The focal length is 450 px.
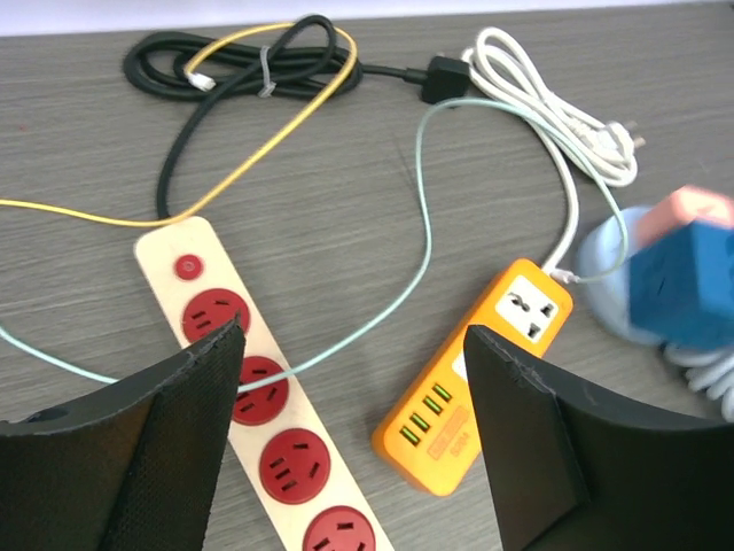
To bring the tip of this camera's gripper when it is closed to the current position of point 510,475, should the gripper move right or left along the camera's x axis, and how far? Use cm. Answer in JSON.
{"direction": "right", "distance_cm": 3.8}

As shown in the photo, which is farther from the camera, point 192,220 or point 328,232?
point 328,232

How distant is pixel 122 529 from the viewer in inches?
2.87

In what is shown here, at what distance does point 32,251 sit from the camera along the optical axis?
273 mm

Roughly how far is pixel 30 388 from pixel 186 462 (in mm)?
208

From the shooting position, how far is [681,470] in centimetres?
5.3

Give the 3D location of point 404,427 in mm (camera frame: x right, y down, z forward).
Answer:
(20, 82, 248)

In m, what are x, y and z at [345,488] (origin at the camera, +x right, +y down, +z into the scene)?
(-0.012, 0.110, 0.234)

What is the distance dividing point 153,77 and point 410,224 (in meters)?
0.21

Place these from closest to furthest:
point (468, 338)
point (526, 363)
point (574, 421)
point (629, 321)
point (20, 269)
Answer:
point (574, 421) → point (526, 363) → point (468, 338) → point (20, 269) → point (629, 321)

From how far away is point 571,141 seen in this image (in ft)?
1.20

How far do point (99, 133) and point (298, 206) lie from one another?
5.78 inches

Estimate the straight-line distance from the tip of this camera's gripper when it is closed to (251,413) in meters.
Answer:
0.12

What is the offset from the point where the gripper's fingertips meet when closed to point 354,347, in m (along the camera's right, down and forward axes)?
(-0.005, 0.026, 0.142)

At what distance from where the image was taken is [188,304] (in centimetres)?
25.0

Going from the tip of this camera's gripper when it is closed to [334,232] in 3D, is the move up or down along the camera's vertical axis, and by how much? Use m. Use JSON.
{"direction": "up", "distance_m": 0.050}

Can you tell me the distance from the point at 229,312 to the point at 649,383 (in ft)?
0.97

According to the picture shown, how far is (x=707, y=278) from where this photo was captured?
0.25 metres

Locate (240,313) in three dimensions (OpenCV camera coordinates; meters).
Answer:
(-0.072, 0.020, 0.254)

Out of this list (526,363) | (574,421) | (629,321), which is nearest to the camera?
(574,421)

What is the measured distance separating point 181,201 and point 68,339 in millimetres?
109

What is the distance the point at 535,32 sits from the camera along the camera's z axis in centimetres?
43.8

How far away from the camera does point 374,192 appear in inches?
13.21

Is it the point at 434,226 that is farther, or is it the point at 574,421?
the point at 434,226

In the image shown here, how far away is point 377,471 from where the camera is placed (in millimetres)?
266

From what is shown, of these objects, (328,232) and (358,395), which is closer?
(358,395)

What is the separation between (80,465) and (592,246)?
0.35 m
